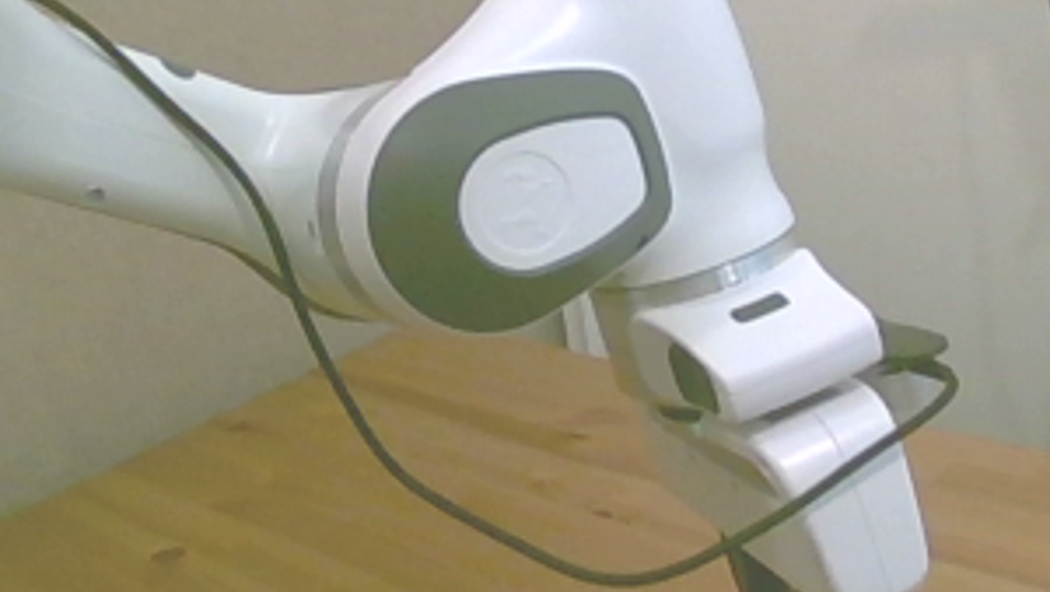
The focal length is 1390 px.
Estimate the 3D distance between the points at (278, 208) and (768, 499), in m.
0.216
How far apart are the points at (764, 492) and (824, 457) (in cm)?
5.0
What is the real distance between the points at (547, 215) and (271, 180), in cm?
13.7
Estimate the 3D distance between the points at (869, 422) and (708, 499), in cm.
12.9
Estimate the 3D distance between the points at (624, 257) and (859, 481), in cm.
11.1
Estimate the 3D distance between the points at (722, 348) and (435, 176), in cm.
11.9
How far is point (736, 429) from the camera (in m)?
0.489
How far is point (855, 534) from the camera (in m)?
0.471
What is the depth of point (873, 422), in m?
0.479
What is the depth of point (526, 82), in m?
0.470
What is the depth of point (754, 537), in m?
0.543
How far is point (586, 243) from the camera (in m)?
0.468
